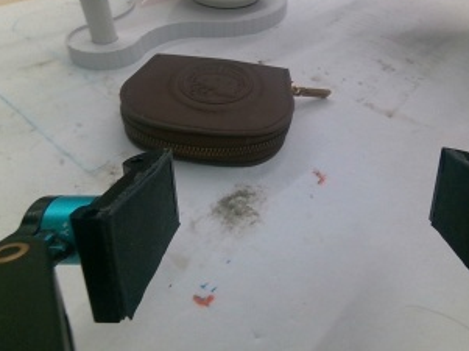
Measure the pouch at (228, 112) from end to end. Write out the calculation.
Real size ≈ 10.4 cm
Edges: (121, 97), (291, 122)
Size in the image = √((291 − 121)² + (122 − 97)²) = 172 px
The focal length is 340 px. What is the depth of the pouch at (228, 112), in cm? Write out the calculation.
Depth = focal length × real size ÷ size in the image = 340 × 10.4 ÷ 172 = 20.6 cm
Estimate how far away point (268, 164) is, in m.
0.213
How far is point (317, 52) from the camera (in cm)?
32.2
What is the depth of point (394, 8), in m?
0.421
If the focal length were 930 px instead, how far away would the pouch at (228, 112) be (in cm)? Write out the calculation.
Depth = focal length × real size ÷ size in the image = 930 × 10.4 ÷ 172 = 56.2 cm
